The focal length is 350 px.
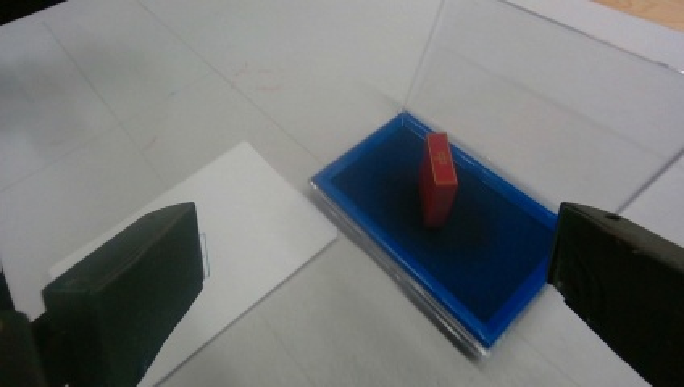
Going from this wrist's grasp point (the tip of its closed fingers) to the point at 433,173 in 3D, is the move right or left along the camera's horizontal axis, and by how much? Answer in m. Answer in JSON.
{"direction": "right", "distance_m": 0.034}

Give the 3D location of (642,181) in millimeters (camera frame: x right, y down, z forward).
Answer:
(188, -7, 217)

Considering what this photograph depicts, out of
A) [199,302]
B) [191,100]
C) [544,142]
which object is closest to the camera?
[199,302]

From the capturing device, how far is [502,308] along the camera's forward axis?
0.168 m

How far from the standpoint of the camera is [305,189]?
235 mm

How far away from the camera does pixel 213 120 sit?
0.280m

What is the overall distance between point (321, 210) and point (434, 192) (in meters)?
0.082

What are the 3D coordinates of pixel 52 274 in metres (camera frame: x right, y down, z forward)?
(-0.179, 0.051, 0.215)

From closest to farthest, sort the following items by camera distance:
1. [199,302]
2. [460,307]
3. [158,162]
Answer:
[460,307]
[199,302]
[158,162]

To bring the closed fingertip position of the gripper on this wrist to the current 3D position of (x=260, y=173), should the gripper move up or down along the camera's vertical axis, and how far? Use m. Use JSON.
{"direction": "up", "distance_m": 0.020}

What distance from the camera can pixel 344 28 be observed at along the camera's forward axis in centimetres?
33.3

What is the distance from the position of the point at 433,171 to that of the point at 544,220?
76mm

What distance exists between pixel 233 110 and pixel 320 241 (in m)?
0.142

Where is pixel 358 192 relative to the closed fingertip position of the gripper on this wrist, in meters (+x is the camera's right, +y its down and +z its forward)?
(0.002, -0.007, 0.099)

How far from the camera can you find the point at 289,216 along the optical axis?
8.79 inches

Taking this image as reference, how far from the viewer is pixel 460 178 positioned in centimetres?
21.1

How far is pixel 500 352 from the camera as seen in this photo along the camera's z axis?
172 millimetres

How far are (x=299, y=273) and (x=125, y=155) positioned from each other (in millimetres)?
173

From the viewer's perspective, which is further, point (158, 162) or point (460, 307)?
point (158, 162)

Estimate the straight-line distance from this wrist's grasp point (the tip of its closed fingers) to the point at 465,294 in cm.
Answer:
9.2

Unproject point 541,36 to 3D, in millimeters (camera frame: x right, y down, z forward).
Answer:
(144, -113, 251)

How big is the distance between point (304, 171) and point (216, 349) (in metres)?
0.121

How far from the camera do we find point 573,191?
217 mm

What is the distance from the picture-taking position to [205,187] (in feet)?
0.796

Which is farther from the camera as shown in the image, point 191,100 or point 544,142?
point 191,100

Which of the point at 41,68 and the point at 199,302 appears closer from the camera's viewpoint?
the point at 199,302

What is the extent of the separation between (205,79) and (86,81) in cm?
11.7
